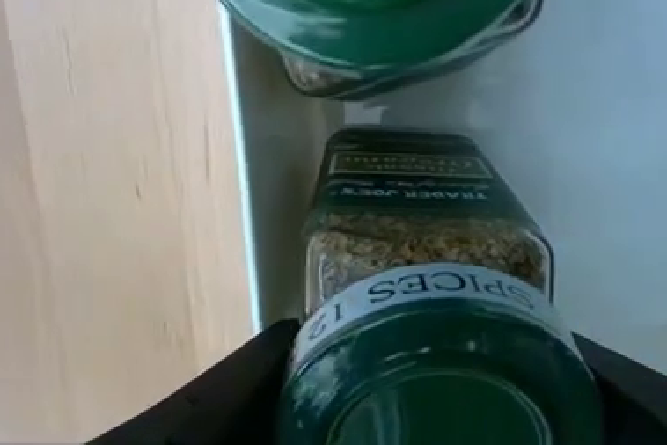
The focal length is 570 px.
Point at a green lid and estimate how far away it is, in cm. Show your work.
Pixel: (439, 444)
Edge pixels: (278, 428), (601, 428)
Size in pixels = 601 - 278 = 323 px
True size: about 4.1 cm
Depth = focal length * true size / size in pixels = 570 * 4.1 / 323 = 7.2 cm
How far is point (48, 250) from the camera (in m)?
0.186
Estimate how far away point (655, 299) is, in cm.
17.9
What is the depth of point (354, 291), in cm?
7.7
